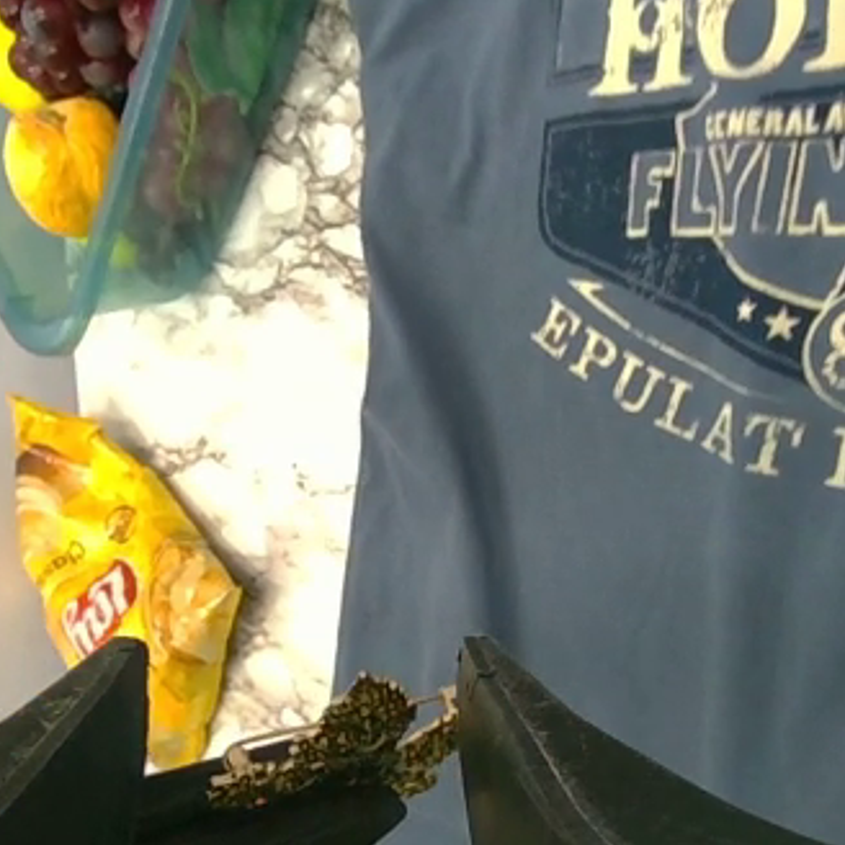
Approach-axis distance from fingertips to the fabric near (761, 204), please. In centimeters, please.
17.5 centimeters.
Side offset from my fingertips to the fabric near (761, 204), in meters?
Right by 0.128 meters.
